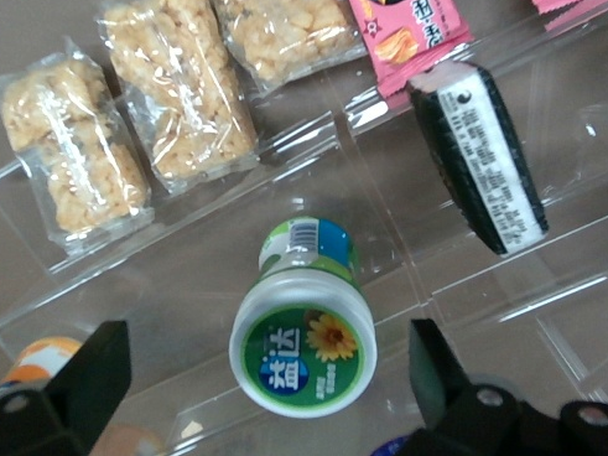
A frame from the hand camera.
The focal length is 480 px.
The estimated depth of the green gum from the camera is 17.4 cm.
Width-wise, the green gum comes in at 5.1 cm.
The overall length of the green gum works out to 9.3 cm.
